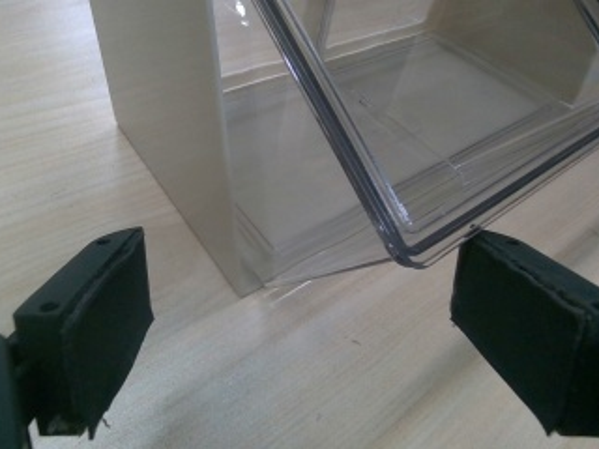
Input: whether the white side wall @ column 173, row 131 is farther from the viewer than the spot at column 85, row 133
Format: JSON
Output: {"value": false}
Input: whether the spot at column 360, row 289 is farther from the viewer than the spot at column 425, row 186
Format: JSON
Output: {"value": false}
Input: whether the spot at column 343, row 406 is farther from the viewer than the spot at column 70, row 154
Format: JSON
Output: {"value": false}
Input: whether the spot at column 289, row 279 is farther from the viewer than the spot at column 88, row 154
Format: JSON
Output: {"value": false}
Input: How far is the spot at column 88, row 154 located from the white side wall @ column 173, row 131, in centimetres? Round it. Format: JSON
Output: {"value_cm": 8}
